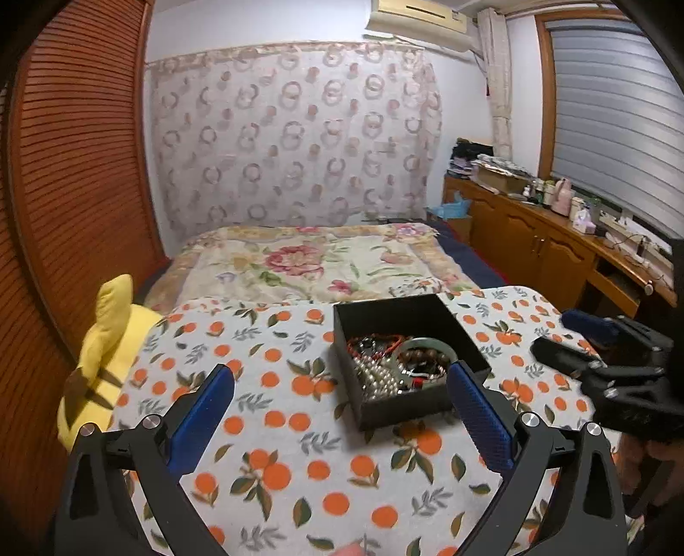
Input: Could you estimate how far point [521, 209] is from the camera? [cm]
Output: It's roughly 134 cm from the lens.
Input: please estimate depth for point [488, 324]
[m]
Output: I'd estimate 0.35 m.
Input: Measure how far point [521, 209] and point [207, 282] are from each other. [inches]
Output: roughly 68 in
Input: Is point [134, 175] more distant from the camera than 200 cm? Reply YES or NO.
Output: NO
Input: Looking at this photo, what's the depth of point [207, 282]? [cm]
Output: Depth: 90 cm.
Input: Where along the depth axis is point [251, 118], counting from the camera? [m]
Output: Maybe 1.63 m.
